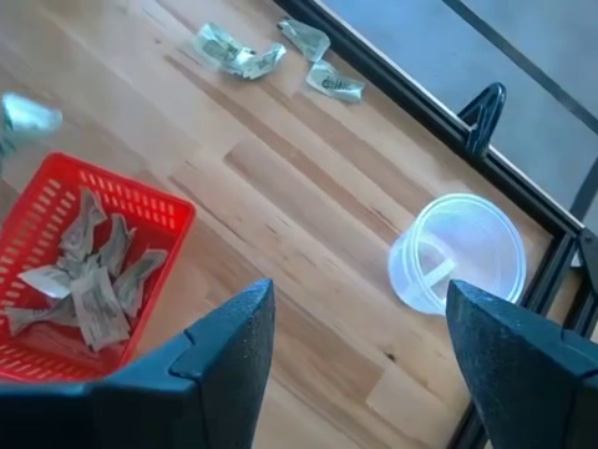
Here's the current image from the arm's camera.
> Is the black frame rail at (464, 131) sitting left or right of the fingertips?
A: left
B: right
B: right
> Is the red basket at (45, 356) sitting left or right of the fingertips?
A: right
B: left
B: left
> How far does the hand need to go straight ahead to be even with the red basket at (45, 356)?
A: 32 centimeters
B: 7 centimeters
C: 68 centimeters
D: 15 centimeters
D: 15 centimeters
> how far forward along the approach axis is the black frame rail at (464, 131) relative to the finger tips
A: 36 centimeters
B: 65 centimeters
A: 36 centimeters
